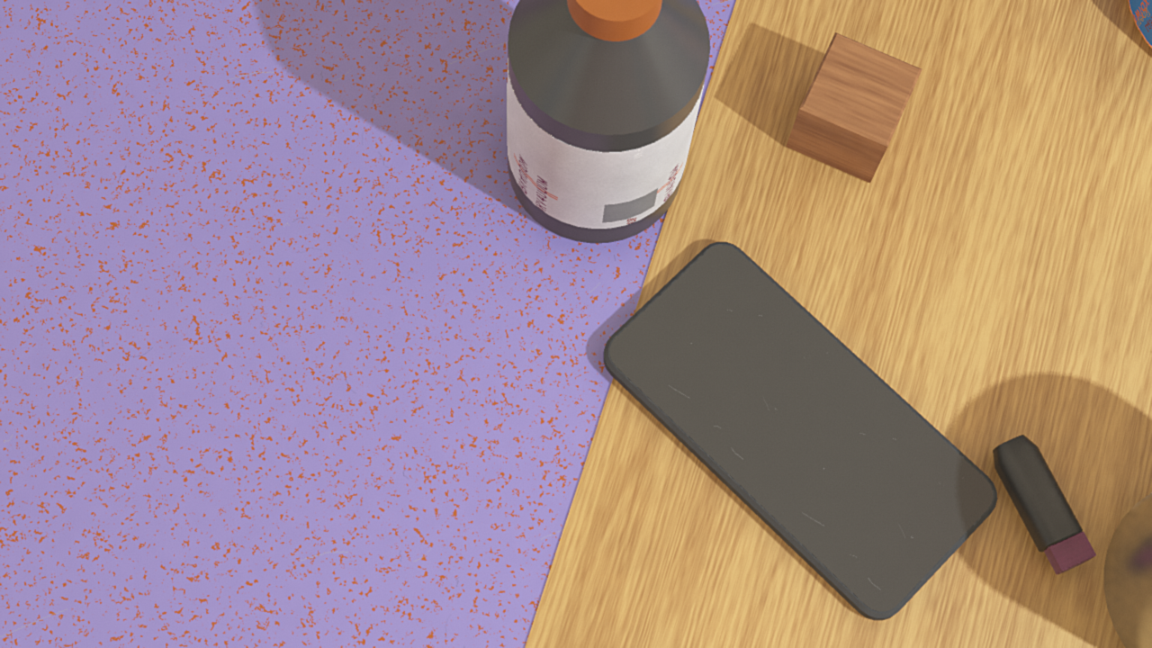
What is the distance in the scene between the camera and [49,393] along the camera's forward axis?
0.648 m

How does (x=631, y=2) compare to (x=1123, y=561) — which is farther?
(x=1123, y=561)

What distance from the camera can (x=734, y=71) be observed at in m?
0.700

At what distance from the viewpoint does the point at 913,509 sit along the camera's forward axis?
0.637 metres

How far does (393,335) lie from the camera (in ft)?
2.166

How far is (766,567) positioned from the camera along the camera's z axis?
636 millimetres

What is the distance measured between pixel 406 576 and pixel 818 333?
0.173m

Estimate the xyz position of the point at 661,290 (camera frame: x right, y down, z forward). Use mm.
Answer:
(32, -12, 661)

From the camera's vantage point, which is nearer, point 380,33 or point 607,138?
point 607,138

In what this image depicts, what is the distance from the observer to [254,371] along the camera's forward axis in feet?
2.145

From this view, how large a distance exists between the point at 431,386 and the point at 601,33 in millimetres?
160

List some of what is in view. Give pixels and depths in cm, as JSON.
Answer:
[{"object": "plug", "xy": [1041, 504], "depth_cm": 63.2}]

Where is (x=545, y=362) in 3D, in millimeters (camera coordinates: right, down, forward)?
(-11, 14, 659)

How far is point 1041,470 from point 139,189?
347mm

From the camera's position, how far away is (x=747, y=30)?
2.317ft

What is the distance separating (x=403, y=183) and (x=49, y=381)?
0.489 ft

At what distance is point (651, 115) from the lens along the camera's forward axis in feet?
1.912

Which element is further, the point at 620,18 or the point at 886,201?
the point at 886,201
